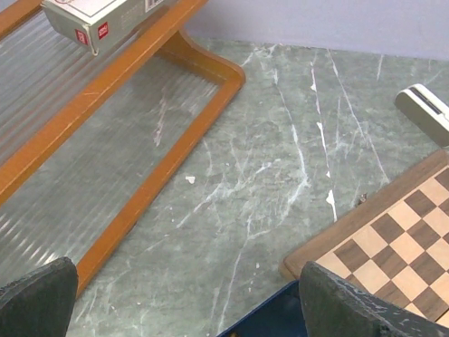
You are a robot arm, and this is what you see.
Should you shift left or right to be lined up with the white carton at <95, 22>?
Left

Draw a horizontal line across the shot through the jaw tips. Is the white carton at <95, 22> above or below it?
Above

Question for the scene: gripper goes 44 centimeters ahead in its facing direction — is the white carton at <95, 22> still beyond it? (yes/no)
No

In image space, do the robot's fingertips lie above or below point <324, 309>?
Above

